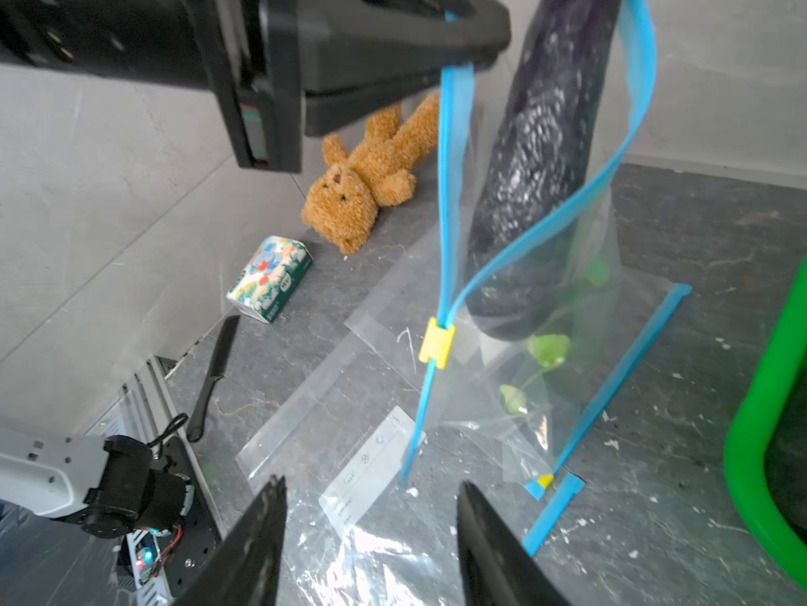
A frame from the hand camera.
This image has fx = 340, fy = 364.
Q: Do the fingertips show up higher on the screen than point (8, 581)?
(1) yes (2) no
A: 1
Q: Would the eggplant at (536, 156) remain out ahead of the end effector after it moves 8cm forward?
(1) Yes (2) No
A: 2
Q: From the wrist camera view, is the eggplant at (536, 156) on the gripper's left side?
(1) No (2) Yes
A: 1
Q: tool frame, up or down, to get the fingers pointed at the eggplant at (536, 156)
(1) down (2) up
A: 2
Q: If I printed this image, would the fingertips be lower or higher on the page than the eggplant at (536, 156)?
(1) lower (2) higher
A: 1
